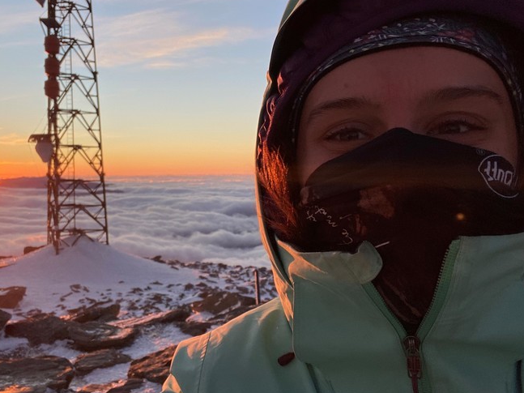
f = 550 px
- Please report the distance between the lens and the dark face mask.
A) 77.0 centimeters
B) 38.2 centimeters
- B
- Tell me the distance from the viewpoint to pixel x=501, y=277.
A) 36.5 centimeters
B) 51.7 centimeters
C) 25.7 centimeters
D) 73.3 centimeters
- A
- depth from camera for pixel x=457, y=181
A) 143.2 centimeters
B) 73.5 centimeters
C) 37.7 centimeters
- C
